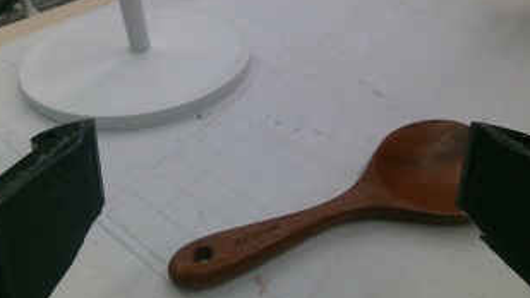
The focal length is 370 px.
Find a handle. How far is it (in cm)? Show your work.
Position in the image: (222, 256)
Endpoints: (171, 274), (369, 208)
Apparent size = √((369 - 171)² + (274 - 208)²) = 209 px
Actual size ≈ 11.0 cm
Distance = focal length × actual size / apparent size = 370 × 11.0 / 209 = 19.5 cm
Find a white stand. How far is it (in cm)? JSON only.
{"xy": [96, 76], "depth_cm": 31.4}
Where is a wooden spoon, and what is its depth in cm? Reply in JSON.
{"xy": [403, 189], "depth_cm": 21.5}
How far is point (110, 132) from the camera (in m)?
0.274
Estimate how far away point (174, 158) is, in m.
0.252
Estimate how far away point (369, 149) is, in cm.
25.7
